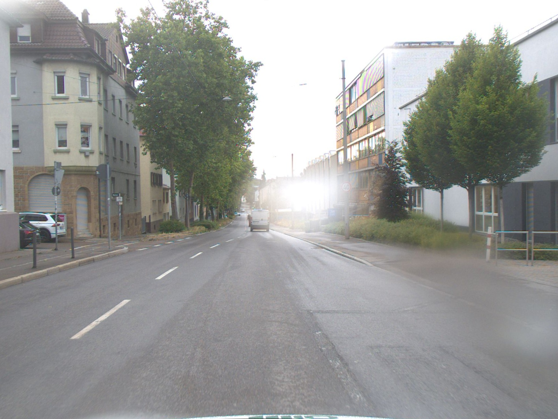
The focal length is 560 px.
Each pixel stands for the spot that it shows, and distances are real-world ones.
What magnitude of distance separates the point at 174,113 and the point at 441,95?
60.7 feet

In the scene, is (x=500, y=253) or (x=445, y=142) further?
(x=445, y=142)

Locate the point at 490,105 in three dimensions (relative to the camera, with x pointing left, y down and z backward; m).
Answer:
(-7.18, -3.36, -19.29)

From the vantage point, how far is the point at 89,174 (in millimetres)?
36975

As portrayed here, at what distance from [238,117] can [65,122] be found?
12874mm

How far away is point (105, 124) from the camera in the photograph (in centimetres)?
4070

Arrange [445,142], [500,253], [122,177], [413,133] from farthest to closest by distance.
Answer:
1. [122,177]
2. [413,133]
3. [445,142]
4. [500,253]

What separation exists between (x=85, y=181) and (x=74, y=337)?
32.1 metres

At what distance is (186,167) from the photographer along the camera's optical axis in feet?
170

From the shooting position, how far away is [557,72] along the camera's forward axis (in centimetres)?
2369

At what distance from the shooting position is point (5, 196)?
77.9 feet

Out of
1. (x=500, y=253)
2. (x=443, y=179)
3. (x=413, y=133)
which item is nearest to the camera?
(x=500, y=253)

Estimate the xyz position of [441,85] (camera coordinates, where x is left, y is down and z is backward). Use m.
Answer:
(-6.50, -4.73, -22.73)

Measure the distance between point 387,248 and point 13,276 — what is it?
14.0 m

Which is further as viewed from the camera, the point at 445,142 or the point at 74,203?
the point at 74,203

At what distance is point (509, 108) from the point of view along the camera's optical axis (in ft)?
61.2

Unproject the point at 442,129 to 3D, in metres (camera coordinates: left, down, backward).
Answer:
(-6.29, -2.95, -21.86)

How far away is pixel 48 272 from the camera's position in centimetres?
1415

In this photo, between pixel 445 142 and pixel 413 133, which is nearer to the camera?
pixel 445 142

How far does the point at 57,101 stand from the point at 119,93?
10.6 meters

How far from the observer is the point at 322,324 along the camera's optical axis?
7656 millimetres

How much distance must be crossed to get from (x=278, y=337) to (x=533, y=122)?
50.9 ft

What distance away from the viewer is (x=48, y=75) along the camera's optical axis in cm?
3556
